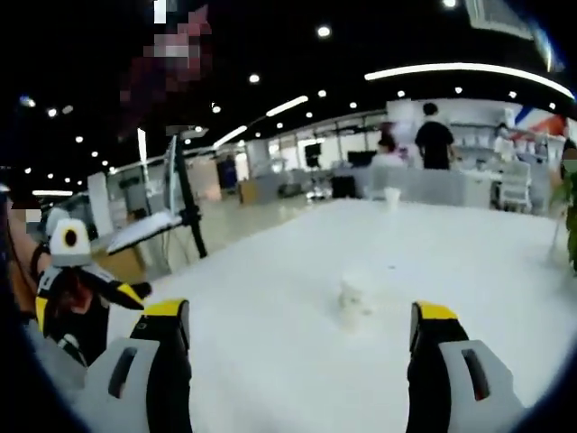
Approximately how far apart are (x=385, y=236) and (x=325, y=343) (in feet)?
1.302

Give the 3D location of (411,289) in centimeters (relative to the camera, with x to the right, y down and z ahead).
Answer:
(20.8, 12.8, 29.2)

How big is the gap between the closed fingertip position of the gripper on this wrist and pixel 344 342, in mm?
157

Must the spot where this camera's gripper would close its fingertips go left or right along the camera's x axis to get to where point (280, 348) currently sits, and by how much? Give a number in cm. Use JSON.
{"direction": "left", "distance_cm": 3.6}

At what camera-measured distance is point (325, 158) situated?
17.970 ft

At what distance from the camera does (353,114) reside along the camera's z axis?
16.165ft

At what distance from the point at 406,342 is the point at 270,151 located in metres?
6.018

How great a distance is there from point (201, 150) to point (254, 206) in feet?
8.423

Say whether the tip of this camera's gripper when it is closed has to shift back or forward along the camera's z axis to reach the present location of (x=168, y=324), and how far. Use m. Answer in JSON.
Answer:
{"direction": "back", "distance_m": 0.062}

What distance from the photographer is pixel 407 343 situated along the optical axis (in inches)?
7.38

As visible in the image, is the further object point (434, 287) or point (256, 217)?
point (256, 217)

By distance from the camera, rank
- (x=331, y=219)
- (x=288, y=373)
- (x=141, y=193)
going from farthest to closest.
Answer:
(x=141, y=193) → (x=331, y=219) → (x=288, y=373)

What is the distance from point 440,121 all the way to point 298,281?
2375mm

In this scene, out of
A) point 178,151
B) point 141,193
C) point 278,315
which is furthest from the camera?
point 141,193

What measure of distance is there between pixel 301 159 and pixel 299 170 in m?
0.441

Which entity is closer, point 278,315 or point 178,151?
point 278,315

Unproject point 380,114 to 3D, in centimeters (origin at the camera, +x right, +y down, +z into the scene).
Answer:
(236.0, -302.4, 452.4)

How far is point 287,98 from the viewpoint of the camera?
388.6 cm

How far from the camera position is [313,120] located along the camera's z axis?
5.327m

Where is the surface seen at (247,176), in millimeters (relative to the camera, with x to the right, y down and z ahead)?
(-1556, -1322, 5610)

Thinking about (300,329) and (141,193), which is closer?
(300,329)

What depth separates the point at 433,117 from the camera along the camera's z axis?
1.576 metres

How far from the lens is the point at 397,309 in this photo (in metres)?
0.254

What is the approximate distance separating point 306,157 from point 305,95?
5.178 ft

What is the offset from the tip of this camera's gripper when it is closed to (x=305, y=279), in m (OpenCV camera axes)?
(0.003, 0.072, 0.269)

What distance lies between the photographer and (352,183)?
163.60 inches

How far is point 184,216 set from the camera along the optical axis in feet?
2.013
